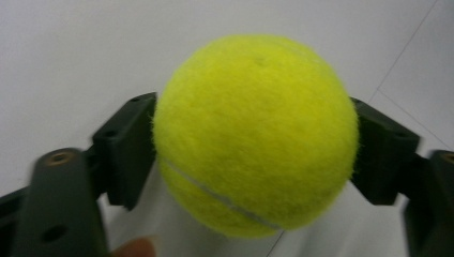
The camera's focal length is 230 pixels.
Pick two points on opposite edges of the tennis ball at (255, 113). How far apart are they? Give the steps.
Physical span ≈ 5.5 cm
Opposite edges: (255, 35), (255, 237)
Span in the image = 237 - 35 = 202 px
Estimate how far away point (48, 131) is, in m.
0.10
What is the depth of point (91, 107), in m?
0.11
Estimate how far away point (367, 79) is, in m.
0.14
